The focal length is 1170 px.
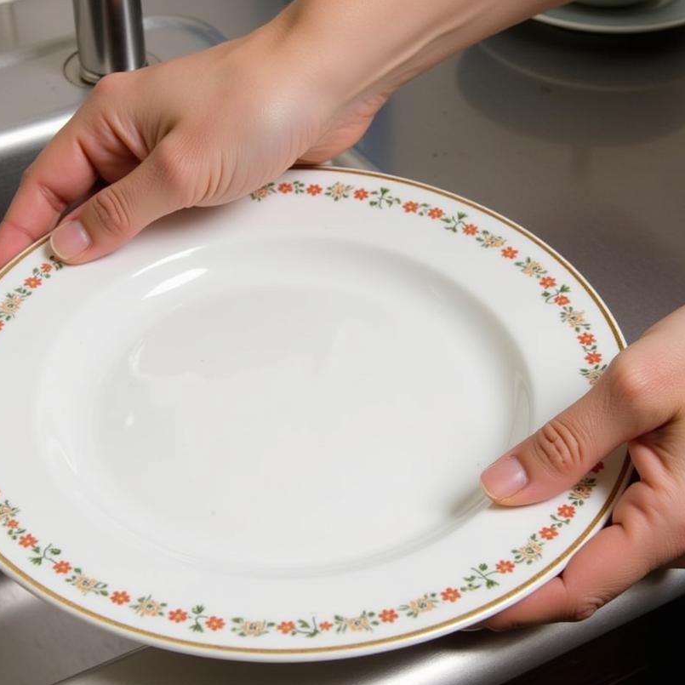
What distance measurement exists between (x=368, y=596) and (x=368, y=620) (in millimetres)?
14

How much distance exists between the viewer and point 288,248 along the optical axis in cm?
72

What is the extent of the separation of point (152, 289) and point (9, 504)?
0.64ft

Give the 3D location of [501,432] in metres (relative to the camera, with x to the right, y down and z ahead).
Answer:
(0.08, 0.05, 0.61)

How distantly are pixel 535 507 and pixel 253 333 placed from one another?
0.22 m

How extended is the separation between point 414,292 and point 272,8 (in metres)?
0.43

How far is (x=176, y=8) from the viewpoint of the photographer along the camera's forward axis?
100 centimetres

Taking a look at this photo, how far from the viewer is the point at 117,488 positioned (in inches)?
23.0

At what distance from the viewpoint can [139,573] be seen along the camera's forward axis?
0.51 metres

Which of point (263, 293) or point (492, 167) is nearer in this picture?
point (263, 293)

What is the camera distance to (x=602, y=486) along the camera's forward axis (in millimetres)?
544

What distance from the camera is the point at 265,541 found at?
0.56 m

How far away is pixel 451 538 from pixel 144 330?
0.24 m

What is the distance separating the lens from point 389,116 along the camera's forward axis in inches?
36.2

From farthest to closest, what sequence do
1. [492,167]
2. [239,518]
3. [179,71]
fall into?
[492,167]
[179,71]
[239,518]

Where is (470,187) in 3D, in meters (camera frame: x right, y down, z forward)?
(0.09, -0.11, 0.84)

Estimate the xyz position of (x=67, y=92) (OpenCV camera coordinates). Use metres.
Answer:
(-0.21, -0.19, 0.89)

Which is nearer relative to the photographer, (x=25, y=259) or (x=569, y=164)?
(x=25, y=259)

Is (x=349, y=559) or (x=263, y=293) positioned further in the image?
(x=263, y=293)

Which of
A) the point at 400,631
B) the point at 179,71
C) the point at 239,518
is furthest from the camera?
the point at 179,71

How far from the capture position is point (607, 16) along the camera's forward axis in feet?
3.16

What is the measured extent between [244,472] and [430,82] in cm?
47

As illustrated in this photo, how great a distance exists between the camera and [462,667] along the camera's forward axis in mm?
533
